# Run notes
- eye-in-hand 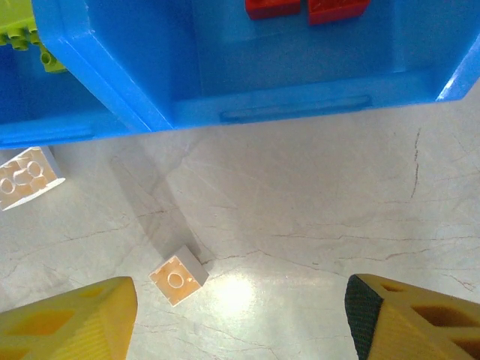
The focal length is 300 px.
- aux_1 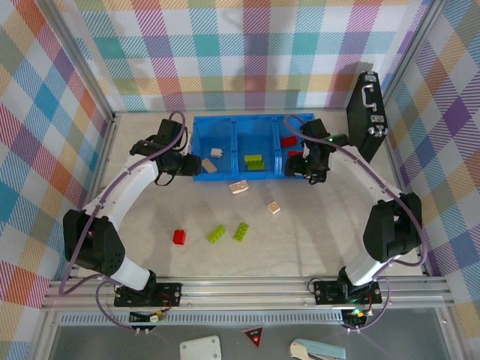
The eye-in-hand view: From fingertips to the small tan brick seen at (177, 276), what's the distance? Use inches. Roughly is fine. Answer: 6
